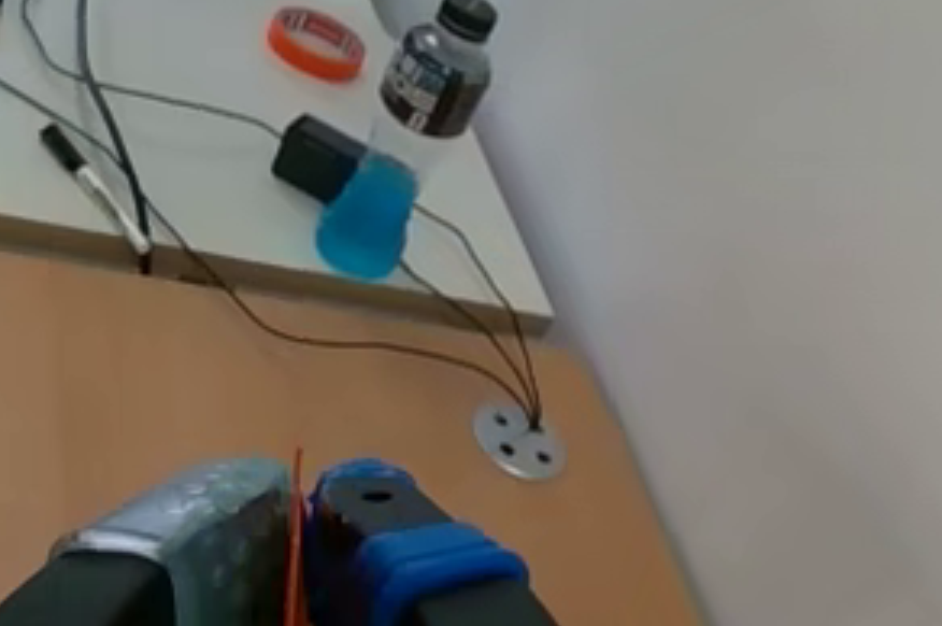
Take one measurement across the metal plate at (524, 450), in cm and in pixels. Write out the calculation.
Physical size ~ 7.0 cm
Edge pixels: (476, 421), (562, 464)
Apparent size = sqrt((562 - 476)**2 + (464 - 421)**2) = 96 px
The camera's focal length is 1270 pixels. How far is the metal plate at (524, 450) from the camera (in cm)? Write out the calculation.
Distance from the camera = focal length * physical size / apparent size = 1270 * 7.0 / 96 = 92.6 cm
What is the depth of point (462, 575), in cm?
10.1
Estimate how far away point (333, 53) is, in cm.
115.0
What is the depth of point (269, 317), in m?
0.890
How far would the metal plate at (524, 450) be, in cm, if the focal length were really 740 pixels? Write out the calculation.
Distance from the camera = focal length * physical size / apparent size = 740 * 7.0 / 96 = 54.0 cm
